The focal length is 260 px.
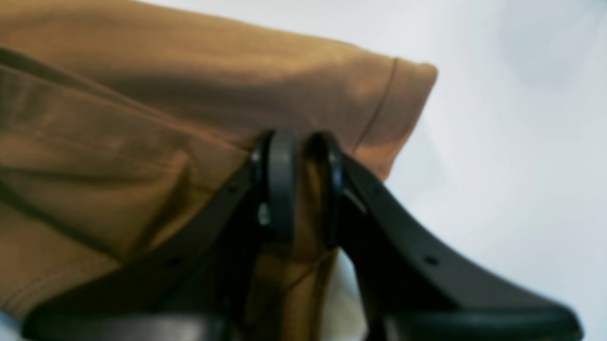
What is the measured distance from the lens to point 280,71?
113 mm

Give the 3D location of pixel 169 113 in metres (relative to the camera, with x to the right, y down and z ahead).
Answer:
(-0.056, -0.024, 0.111)

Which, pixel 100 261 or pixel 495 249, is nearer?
pixel 100 261

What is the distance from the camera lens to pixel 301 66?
0.114 metres

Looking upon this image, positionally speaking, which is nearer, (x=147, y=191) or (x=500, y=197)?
(x=147, y=191)

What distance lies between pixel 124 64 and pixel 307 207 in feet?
0.311

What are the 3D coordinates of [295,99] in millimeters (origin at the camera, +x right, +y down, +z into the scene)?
(-4, -31, 115)

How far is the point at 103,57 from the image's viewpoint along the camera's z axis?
0.107m

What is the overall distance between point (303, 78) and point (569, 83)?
19.2 cm

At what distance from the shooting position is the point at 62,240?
10.0 centimetres

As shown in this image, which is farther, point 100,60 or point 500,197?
point 500,197

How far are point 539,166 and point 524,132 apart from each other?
0.022m

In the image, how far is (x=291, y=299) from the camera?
0.344ft

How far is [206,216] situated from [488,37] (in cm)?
20.6

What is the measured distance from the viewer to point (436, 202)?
5.50 inches

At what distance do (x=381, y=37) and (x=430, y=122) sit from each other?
59 millimetres

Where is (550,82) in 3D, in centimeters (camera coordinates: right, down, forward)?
(16.4, -5.9, 17.3)

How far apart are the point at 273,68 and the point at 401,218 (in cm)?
8.1

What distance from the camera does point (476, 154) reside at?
0.494ft

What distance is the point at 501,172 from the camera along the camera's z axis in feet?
0.494

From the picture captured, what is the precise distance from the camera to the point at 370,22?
160mm
